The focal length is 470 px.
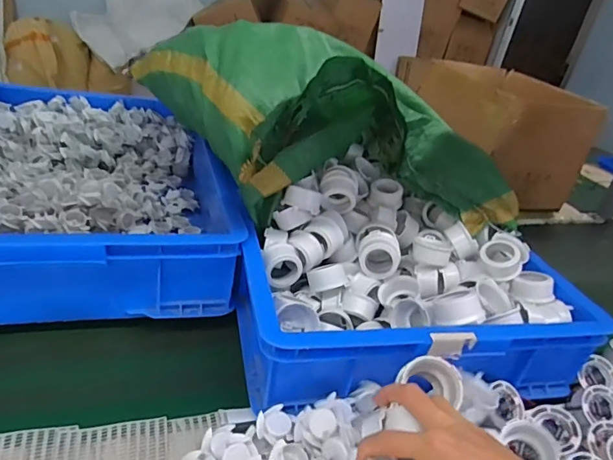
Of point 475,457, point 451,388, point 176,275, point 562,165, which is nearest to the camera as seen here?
point 475,457

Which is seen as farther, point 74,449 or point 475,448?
point 74,449

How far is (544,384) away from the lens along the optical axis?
57.7cm

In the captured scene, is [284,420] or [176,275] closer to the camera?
[284,420]

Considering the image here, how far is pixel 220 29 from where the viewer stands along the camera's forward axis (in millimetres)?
805

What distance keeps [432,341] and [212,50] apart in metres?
0.571

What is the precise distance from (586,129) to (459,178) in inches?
20.14

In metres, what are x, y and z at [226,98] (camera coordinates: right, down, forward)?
(-0.117, -0.193, 0.686)

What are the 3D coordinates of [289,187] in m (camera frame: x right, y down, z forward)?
(-0.022, -0.056, 0.620)

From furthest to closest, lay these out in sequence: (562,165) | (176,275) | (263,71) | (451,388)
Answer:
1. (562,165)
2. (263,71)
3. (176,275)
4. (451,388)

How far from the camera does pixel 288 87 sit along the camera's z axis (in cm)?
71.0

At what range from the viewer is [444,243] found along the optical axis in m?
0.637

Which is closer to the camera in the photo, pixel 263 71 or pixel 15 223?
pixel 15 223

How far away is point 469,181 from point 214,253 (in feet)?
1.302

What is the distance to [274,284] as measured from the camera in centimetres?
58.2

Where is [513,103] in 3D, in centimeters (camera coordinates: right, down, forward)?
(41.5, -25.3, 93.9)

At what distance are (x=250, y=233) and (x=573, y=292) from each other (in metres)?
0.414

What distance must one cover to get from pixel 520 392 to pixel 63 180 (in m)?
0.701

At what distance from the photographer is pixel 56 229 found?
0.628 m

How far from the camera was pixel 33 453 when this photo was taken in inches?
16.45

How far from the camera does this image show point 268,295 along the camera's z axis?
1.561 feet

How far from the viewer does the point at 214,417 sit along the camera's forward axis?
48.1 centimetres

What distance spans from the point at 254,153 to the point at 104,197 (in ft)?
0.809
